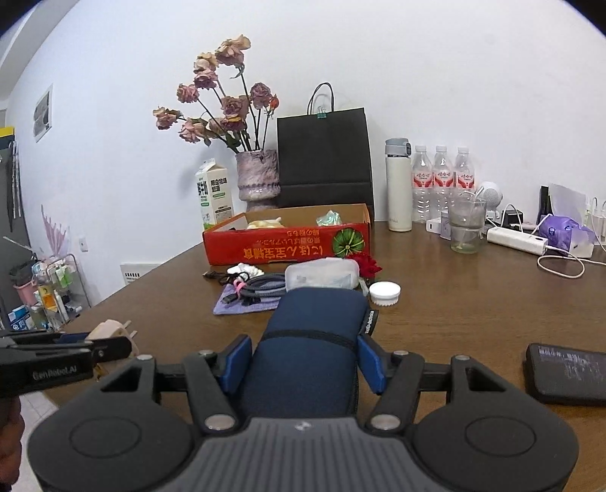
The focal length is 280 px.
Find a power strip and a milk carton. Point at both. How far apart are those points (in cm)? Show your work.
Power strip: pixel (510, 238), depth ≈ 50.0 cm
Milk carton: pixel (213, 187), depth ≈ 72.8 cm
Offset in the image plane ≈ 72.6 cm
Depth offset = 72.8 - 50.0 = 22.8 cm
Total distance = sqrt(offset in the image plane^2 + depth offset^2) = sqrt(72.6^2 + 22.8^2) = 76.1 cm
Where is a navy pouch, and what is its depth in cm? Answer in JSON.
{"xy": [302, 373], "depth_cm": 11.0}
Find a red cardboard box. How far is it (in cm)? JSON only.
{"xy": [228, 241], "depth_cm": 53.8}
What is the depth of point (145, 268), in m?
1.208
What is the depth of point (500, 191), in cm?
63.7
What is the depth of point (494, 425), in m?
0.047
